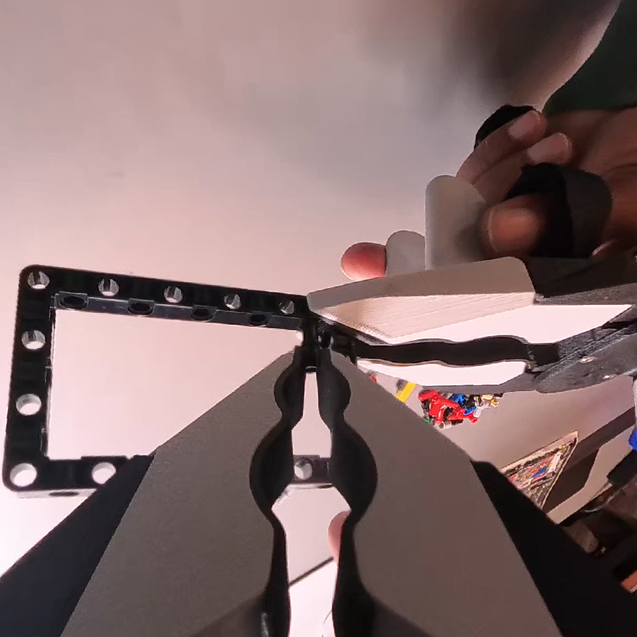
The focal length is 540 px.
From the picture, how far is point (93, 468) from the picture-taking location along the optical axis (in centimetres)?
12.1

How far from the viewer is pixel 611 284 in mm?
158

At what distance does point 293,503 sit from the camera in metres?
0.360

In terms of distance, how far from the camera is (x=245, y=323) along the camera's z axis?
15.7 centimetres

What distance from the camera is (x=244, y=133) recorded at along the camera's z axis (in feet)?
0.729

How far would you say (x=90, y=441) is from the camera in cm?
24.9

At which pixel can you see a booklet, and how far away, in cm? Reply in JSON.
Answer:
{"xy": [543, 459], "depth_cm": 55.4}

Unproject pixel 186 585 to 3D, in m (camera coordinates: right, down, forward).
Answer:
(-0.018, 0.036, 0.067)

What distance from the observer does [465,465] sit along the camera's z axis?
0.091 metres

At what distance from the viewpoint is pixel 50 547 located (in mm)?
73

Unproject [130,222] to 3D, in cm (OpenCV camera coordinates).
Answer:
(-7.2, -3.4, 21.4)
